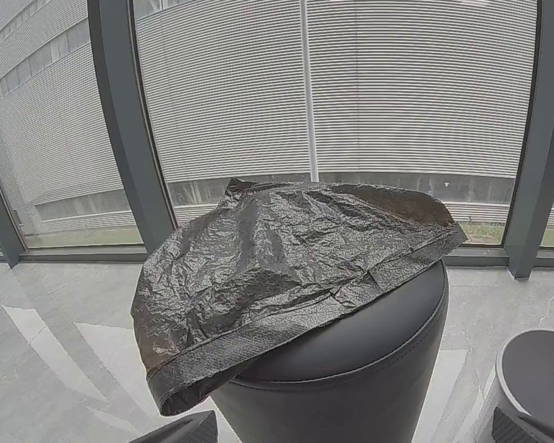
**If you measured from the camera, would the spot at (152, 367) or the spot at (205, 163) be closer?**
The spot at (152, 367).

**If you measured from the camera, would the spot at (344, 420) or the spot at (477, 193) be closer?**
The spot at (344, 420).

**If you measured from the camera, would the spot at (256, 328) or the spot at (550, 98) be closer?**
The spot at (256, 328).

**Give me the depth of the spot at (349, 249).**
0.288 m.

